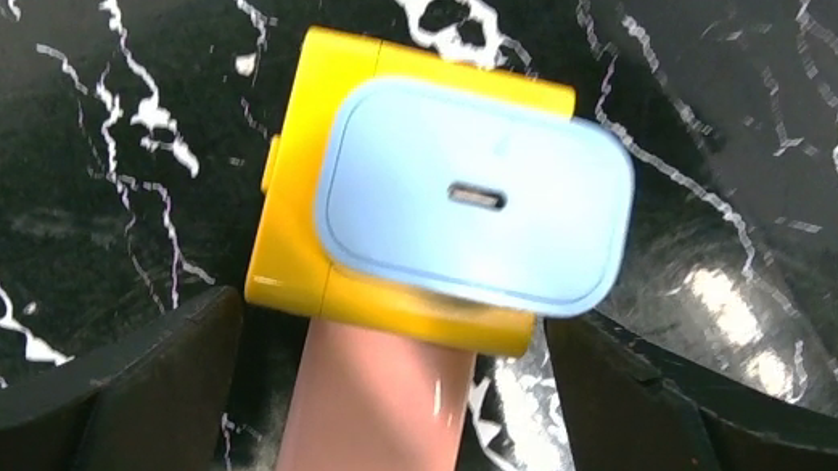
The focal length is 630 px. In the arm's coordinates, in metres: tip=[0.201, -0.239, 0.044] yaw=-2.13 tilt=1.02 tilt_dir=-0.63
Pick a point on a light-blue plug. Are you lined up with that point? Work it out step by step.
Light-blue plug: at (475, 198)
Where the gripper would land if it went straight down: (393, 313)
Offset right in the image ≈ 0.004 m
Offset up in the image ≈ 0.014 m
Image right, in the arm's axes = (cos(yaw), sin(yaw)) = (cos(-2.13), sin(-2.13)) = (-0.531, -0.848)
Image up, in the arm's axes = (-sin(yaw), cos(yaw)) = (0.848, -0.531)
Move = offset right · image right + offset up · image up = 0.004 · (-0.531, -0.848) + 0.014 · (0.848, -0.531) = (0.010, -0.011) m
New position = tip + move = (0.201, -0.239) + (0.010, -0.011) = (0.211, -0.250) m
Length of the move = √(0.010² + (-0.011)²) = 0.015 m
Lined up (within 0.02 m)? 0.015 < 0.02, so yes
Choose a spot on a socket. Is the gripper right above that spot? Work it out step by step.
Socket: at (299, 187)
Where the gripper would land if it went straight down: (393, 313)
Offset right in the image ≈ -0.022 m
Offset up in the image ≈ 0.024 m
Image right, in the arm's axes = (cos(yaw), sin(yaw)) = (cos(-2.13), sin(-2.13)) = (-0.531, -0.848)
Image up, in the arm's axes = (-sin(yaw), cos(yaw)) = (0.848, -0.531)
Move = offset right · image right + offset up · image up = -0.022 · (-0.531, -0.848) + 0.024 · (0.848, -0.531) = (0.032, 0.006) m
New position = tip + move = (0.201, -0.239) + (0.032, 0.006) = (0.233, -0.233) m
Length of the move = √(0.032² + 0.006²) = 0.033 m
Lined up (within 0.02 m)? 0.033 ≥ 0.02, so no
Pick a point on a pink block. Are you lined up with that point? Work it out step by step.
Pink block: at (375, 428)
Where the gripper would land if it went straight down: (393, 313)
Offset right in the image ≈ -0.005 m
Offset up in the image ≈ -0.027 m
Image right, in the arm's axes = (cos(yaw), sin(yaw)) = (cos(-2.13), sin(-2.13)) = (-0.531, -0.848)
Image up, in the arm's axes = (-sin(yaw), cos(yaw)) = (0.848, -0.531)
Move = offset right · image right + offset up · image up = -0.005 · (-0.531, -0.848) + (-0.027) · (0.848, -0.531) = (-0.020, 0.019) m
New position = tip + move = (0.201, -0.239) + (-0.020, 0.019) = (0.181, -0.220) m
Length of the move = √((-0.020)² + 0.019²) = 0.028 m
Lined up (within 0.02 m)? 0.028 ≥ 0.02, so no
